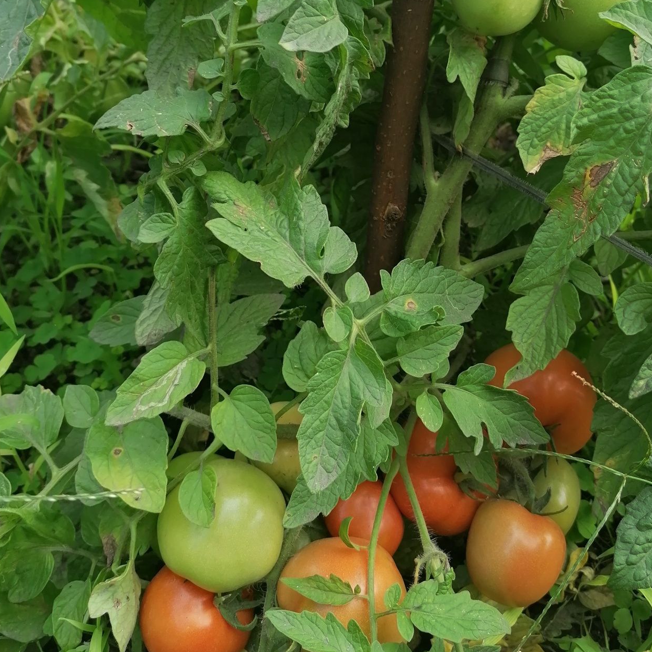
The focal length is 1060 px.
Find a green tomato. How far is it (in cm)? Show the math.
Pixel: (227, 531)
Endpoints: (181, 575), (273, 482)
Span in pixels = √((273 − 181)² + (575 − 482)²) = 131 px
Real span ≈ 6.6 cm
Distance = focal length × real span ÷ span in pixels = 1060 × 6.6 ÷ 131 = 53.4 cm
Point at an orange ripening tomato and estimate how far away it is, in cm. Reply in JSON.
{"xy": [354, 608], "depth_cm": 52.6}
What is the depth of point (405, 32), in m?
0.594
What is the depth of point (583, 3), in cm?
56.1
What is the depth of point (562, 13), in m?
0.574
